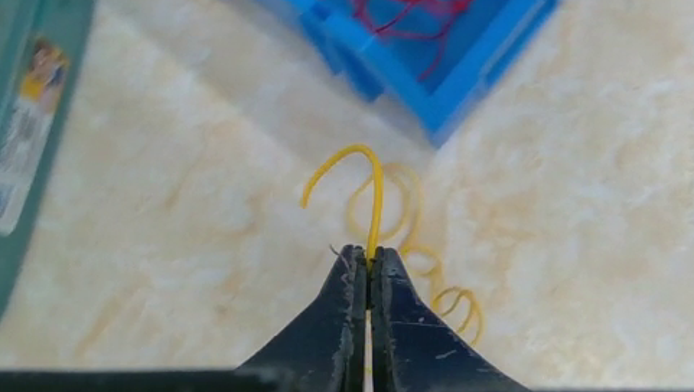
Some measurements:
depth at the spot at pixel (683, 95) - 13.9 inches
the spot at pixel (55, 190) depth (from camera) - 17.3 inches
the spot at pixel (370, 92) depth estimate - 15.3 inches
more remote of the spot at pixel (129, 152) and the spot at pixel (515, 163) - the spot at pixel (129, 152)
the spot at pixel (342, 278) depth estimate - 4.8 inches
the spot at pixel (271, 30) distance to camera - 16.8 inches
